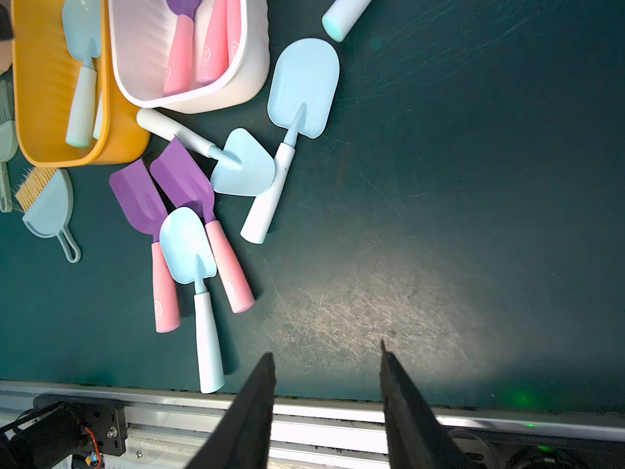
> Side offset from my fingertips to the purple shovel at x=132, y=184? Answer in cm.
Left by 24.8 cm
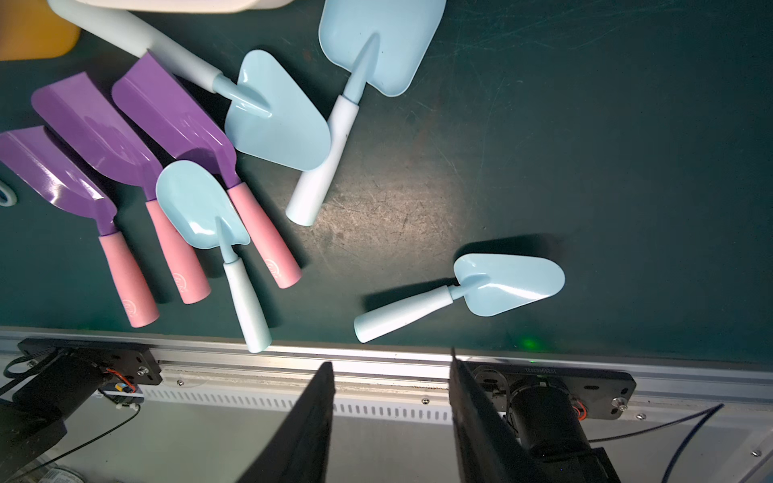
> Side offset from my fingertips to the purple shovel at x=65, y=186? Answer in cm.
Left by 30.1 cm
